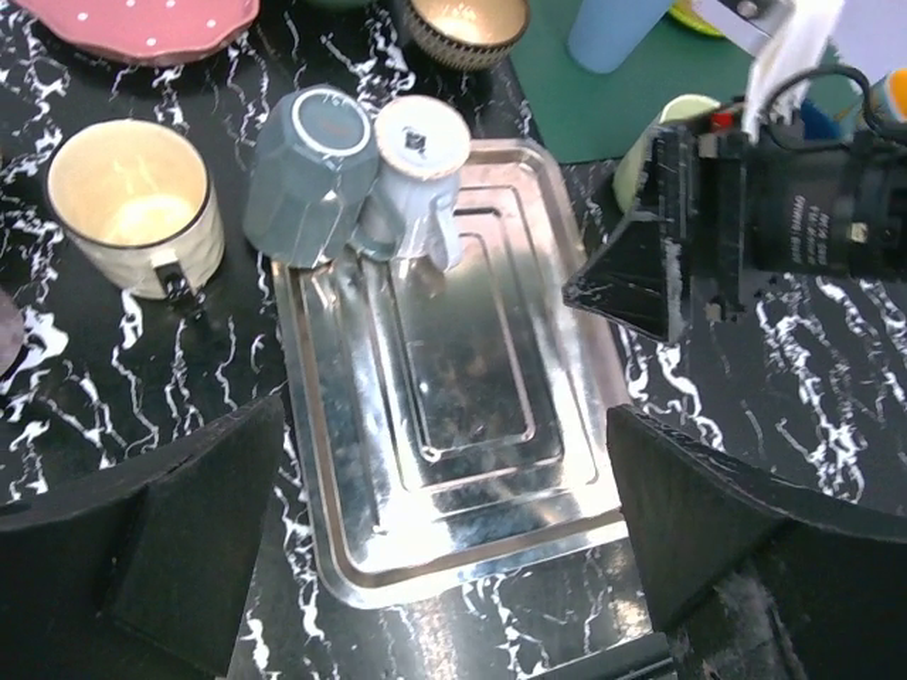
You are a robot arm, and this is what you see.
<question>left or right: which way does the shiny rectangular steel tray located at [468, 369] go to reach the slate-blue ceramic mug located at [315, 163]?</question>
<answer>left</answer>
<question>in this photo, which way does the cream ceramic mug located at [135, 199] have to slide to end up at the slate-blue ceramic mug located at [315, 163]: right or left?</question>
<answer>right</answer>
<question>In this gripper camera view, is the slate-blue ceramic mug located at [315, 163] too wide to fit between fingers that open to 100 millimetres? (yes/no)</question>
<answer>no</answer>
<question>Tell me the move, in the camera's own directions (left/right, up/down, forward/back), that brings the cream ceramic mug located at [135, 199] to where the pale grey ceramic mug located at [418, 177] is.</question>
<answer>202 millimetres right; 6 millimetres up; 26 millimetres back</answer>
